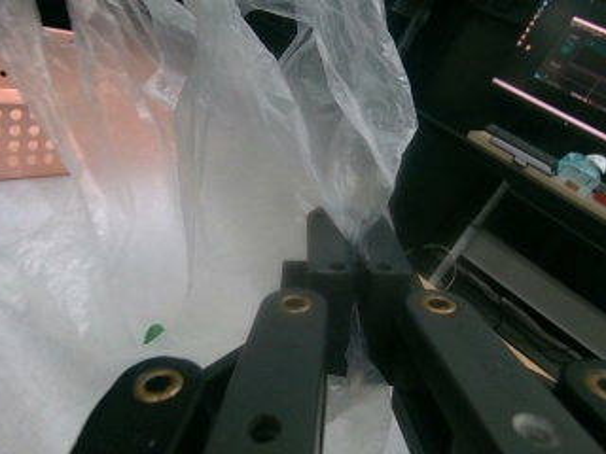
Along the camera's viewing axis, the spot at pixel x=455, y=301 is 7 cm out.
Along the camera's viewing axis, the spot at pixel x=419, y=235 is 189 cm out.
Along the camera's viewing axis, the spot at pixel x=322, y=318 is 7 cm out.
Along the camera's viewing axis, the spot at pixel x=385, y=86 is 10 cm out.
